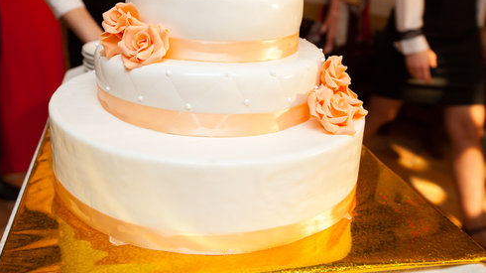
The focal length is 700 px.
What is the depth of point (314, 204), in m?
0.824
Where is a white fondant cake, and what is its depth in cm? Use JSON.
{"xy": [195, 162], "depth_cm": 75.0}
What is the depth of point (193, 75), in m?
0.778
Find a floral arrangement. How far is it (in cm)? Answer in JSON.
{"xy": [335, 99], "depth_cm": 83.3}
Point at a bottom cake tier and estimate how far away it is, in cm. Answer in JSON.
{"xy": [198, 180], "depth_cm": 75.6}
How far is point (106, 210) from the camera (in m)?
0.810
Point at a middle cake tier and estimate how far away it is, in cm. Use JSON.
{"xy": [214, 82], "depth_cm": 77.9}
